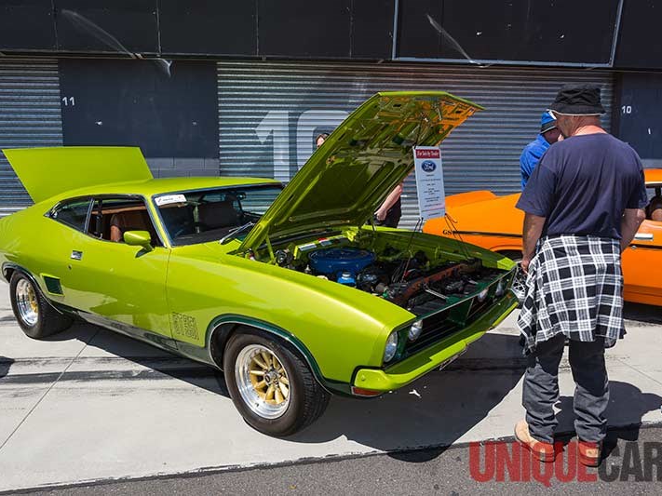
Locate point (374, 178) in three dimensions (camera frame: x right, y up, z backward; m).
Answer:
(0.36, 0.57, -4.23)

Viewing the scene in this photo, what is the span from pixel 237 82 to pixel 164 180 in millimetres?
4204

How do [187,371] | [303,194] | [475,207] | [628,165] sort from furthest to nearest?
[475,207] > [187,371] > [303,194] > [628,165]

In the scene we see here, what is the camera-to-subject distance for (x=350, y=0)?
294 inches

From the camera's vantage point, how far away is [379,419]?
3.36m

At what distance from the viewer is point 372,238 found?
4.56 meters

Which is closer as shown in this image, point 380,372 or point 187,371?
point 380,372

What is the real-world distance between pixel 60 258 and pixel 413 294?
9.23 ft

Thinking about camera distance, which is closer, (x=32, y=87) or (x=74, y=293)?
(x=74, y=293)

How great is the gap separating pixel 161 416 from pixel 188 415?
0.59 feet

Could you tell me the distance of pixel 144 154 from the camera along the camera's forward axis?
314 inches

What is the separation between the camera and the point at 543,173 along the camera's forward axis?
8.71 ft

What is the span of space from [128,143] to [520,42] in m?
6.24

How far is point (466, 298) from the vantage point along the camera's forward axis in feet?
10.7

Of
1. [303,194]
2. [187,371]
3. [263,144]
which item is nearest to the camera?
[303,194]

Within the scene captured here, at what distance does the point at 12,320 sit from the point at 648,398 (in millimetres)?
5840

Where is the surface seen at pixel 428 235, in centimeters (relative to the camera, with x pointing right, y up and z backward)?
(86, 11, -457)

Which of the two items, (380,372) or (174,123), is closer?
(380,372)

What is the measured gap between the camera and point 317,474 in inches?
110

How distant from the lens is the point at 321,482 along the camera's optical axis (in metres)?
2.74

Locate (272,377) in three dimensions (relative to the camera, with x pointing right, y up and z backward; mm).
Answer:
(-356, -785, -3139)

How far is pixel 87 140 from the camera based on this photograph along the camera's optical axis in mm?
7870

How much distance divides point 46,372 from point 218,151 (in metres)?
4.81
